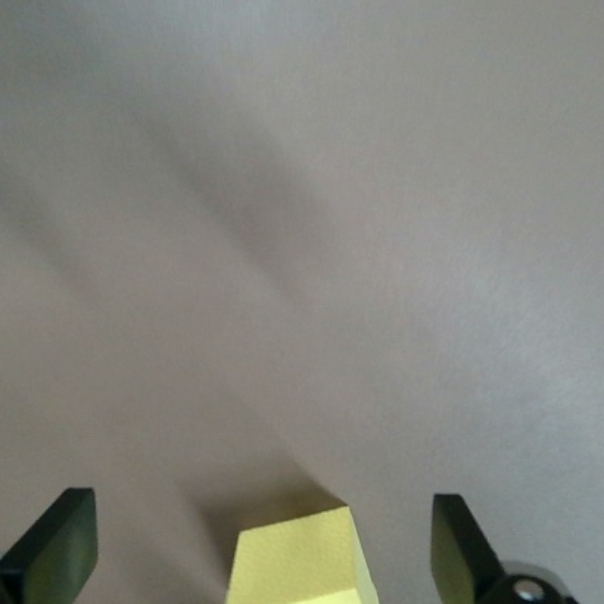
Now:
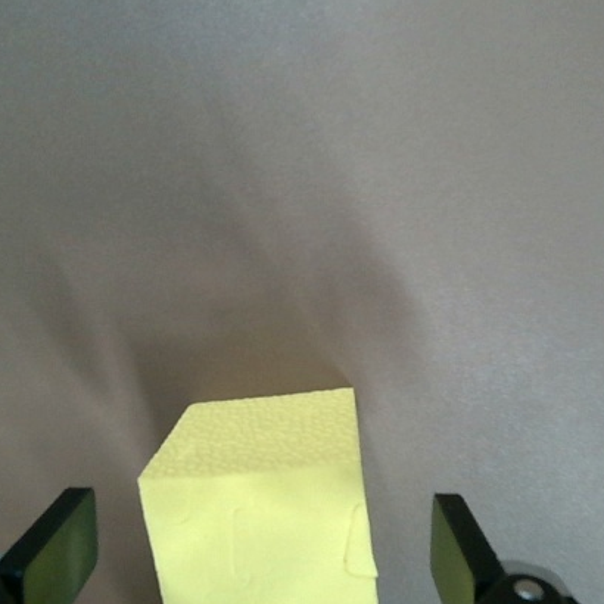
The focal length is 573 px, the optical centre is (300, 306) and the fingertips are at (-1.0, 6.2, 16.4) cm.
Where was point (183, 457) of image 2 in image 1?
[247, 593]
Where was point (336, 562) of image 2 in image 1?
out of view
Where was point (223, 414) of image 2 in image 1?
[265, 543]
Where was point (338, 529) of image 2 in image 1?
out of view
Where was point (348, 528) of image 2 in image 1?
out of view
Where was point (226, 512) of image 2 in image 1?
out of view
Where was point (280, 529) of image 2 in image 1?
out of view
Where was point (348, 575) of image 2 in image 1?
out of view
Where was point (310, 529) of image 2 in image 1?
out of view
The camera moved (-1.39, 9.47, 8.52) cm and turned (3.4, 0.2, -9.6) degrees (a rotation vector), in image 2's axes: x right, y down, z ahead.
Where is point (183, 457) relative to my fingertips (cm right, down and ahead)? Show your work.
In image 1: (247, 593)
Lens distortion: small
Without the rotation = (247, 593) rotated by (-3.4, -0.2, 9.6) degrees = (192, 623)
Disparity in y = 623 - 457 = 166 px
Pixels from centre = 623 - 306 = 317 px
Depth = (focal length × move down - pixels from centre × move ahead) / disparity = (573 × 9.47 - 317 × 8.52) / 166 = (5426.31 - 2700.84) / 166 = 2725.47 / 166 = 16.4 cm
Right of the camera = (x - centre x) × depth / focal length = (183 - 300) × 16.4 / 573 = -3.3 cm
Down from the camera = (y - centre y) × depth / focal length = (457 - 306) × 16.4 / 573 = 4.3 cm
Offset = (right, down, depth) - fingertips = (-3.3, 4.3, 16.4) - (-1.0, 6.2, 16.4) = (-2.3, -1.9, 0.0) cm
Would closing now pinch that exact spot? no
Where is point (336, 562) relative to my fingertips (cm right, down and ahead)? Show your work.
In image 1: out of view, so can't triangulate
Depth ≈ 15.1 cm
Right of the camera = (x - centre x) × depth / focal length = (336 - 300) × 15.1 / 573 = 0.9 cm
Down from the camera = (y - centre y) × depth / focal length = (562 - 306) × 15.1 / 573 = 6.7 cm
Offset = (right, down, depth) - fingertips = (0.9, 6.7, 15.1) - (-1.0, 6.2, 16.4) = (1.9, 0.5, -1.3) cm
Would closing now pinch that exact spot? yes
